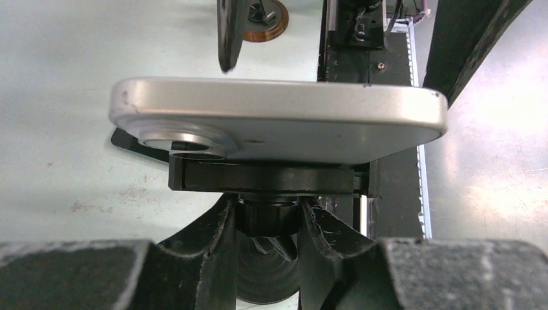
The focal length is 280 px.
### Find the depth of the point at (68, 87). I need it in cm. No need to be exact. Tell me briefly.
Along the camera's viewing axis, the point at (68, 87) is 39 cm out.

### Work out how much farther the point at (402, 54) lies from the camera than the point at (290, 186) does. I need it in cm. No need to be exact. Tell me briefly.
The extra depth of the point at (402, 54) over the point at (290, 186) is 30 cm.

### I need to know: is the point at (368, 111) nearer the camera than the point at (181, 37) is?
Yes

